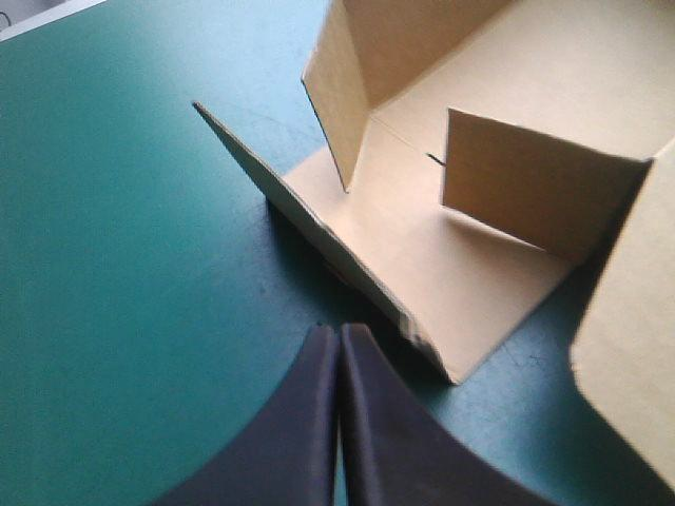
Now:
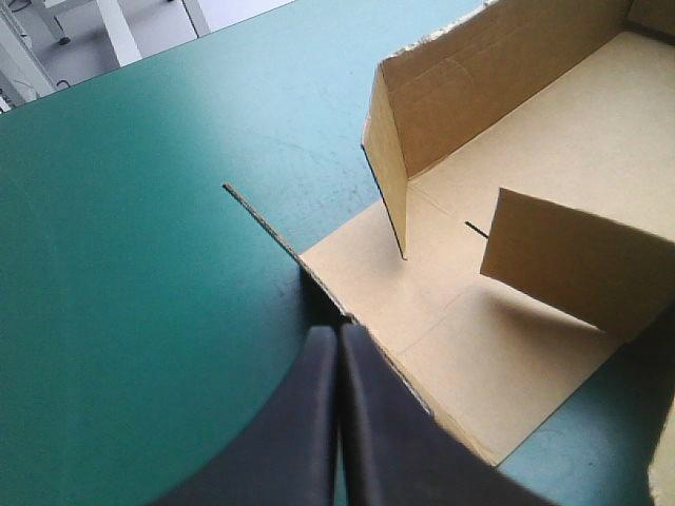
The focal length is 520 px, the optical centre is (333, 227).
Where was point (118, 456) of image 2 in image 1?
[96, 478]
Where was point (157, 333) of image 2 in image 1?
[131, 340]
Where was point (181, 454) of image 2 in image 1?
[164, 475]
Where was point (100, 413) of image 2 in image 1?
[73, 430]
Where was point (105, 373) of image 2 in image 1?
[76, 385]
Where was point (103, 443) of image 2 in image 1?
[79, 463]
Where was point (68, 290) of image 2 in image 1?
[28, 290]
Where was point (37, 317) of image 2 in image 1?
out of view
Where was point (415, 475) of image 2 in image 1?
on the gripper
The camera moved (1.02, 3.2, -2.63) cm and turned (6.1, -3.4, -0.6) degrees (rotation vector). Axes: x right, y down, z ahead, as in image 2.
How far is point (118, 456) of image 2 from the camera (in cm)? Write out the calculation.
In image 1: (96, 478)
Lens distortion: small
With the camera's turn undone = (96, 478) rotated by (-6.1, 3.4, 0.6) degrees = (117, 540)
Shift in y = 540 − 456 = 84 px
Pixels from centre = 540 − 227 = 313 px
Depth = (focal length × move down − pixels from centre × move ahead) / shift = (520 × 3.2 − 313 × (-2.63)) / 84 = (1664 − (-823.19)) / 84 = 2487.19 / 84 = 29.6 cm
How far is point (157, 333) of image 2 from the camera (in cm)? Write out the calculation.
In image 1: (131, 340)
Lens distortion: small
With the camera's turn undone = (131, 340) rotated by (-6.1, 3.4, 0.6) degrees = (159, 394)
Shift in y = 394 − 333 = 61 px
Pixels from centre = 394 − 227 = 167 px
Depth = (focal length × move down − pixels from centre × move ahead) / shift = (520 × 3.2 − 167 × (-2.63)) / 61 = (1664 − (-439.21)) / 61 = 2103.21 / 61 = 34.5 cm
